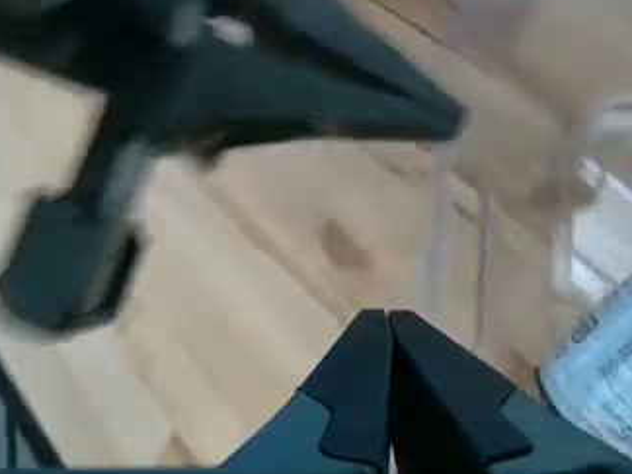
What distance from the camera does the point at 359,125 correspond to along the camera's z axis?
0.577 ft

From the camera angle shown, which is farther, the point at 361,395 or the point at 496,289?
the point at 496,289

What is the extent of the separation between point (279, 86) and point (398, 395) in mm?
104

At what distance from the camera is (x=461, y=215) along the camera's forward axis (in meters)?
0.293

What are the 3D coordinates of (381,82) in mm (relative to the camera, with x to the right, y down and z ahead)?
(18, -43, 175)

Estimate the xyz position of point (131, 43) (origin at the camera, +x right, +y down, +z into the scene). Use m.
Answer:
(-0.046, -0.049, 0.159)

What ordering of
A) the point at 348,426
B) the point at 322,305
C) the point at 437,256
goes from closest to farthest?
the point at 348,426
the point at 437,256
the point at 322,305

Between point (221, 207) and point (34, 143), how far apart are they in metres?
0.191

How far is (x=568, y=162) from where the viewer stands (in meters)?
0.268

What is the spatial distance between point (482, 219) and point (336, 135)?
0.130 metres

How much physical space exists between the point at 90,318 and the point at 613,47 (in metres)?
0.230

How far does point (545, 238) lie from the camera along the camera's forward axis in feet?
0.891

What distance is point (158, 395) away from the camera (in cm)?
39.3

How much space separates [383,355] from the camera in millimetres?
85

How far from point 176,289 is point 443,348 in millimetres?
317

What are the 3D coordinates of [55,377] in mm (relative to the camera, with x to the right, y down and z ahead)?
(-181, 98, 447)

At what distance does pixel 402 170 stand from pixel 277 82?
15.2 cm

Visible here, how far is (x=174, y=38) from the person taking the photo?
0.158 meters

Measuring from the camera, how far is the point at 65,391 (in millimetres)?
441

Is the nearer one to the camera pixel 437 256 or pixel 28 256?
pixel 28 256

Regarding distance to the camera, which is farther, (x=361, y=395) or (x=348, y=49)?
(x=348, y=49)

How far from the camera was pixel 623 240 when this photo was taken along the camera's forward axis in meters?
0.254

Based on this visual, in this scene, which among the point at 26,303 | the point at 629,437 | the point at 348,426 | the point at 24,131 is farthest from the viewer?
the point at 24,131
